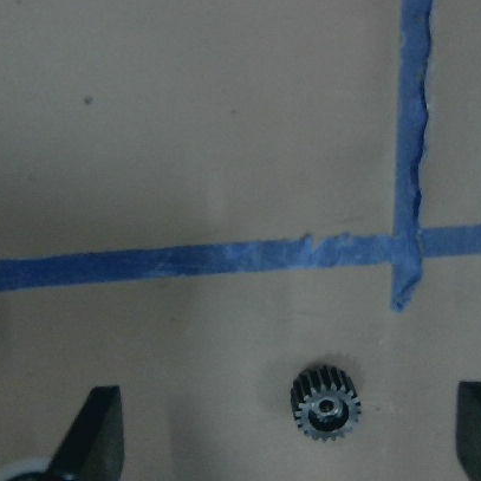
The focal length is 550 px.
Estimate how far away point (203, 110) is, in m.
0.158
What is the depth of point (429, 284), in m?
0.177
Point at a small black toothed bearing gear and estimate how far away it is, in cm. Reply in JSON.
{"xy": [325, 401], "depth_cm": 17.9}
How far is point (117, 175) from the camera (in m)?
0.161
